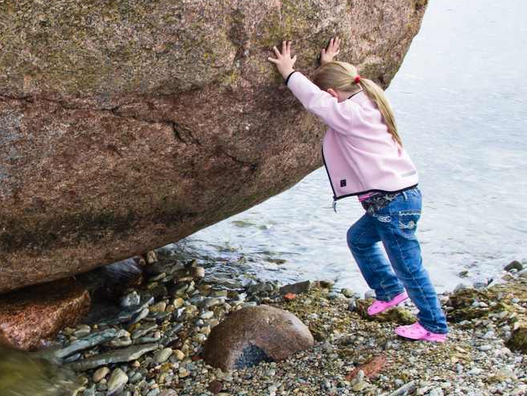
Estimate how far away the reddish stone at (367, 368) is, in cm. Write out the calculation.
Opposite edges: (347, 380), (385, 357)
True span ≈ 19.7 cm
Apparent span = √((385 − 347)² + (380 − 357)²) = 44 px
Focal length ≈ 750 px
Distance = focal length × true span / apparent span = 750 × 19.7 / 44 = 335.8 cm
